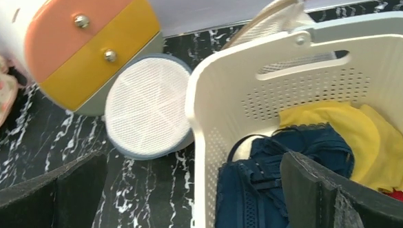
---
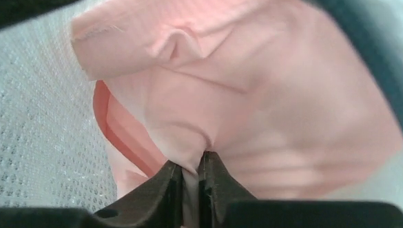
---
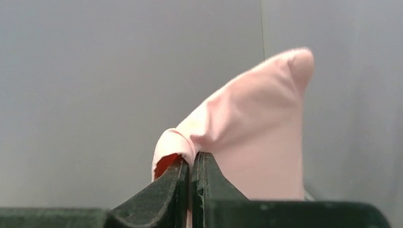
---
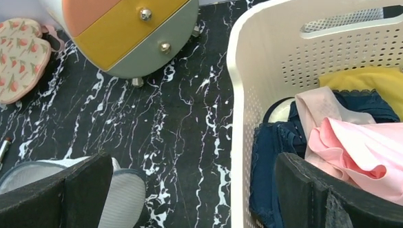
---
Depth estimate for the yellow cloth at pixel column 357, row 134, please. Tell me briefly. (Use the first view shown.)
The depth is 0.390 m.
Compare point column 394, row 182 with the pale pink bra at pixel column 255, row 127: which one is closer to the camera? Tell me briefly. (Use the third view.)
The pale pink bra at pixel column 255, row 127 is nearer the lens.
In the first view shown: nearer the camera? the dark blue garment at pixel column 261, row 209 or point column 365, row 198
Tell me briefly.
Point column 365, row 198 is closest.
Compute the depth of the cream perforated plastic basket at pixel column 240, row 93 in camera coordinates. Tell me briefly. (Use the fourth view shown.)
About 0.319 m from the camera.
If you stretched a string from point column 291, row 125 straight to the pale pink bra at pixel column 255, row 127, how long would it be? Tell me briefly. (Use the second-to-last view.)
Just about 0.025 m.
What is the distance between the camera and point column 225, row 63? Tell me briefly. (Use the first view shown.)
About 0.353 m from the camera.
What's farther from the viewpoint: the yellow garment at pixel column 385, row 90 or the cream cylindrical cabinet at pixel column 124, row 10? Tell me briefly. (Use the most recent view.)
Farther: the cream cylindrical cabinet
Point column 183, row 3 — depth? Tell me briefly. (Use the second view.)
The camera is 0.138 m from point column 183, row 3.
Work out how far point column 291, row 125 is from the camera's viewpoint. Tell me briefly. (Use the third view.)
About 0.176 m.
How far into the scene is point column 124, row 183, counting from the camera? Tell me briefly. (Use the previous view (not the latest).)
0.666 m.
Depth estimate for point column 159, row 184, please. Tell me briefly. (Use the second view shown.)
Roughly 0.096 m from the viewpoint.
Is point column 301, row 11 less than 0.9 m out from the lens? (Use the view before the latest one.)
Yes
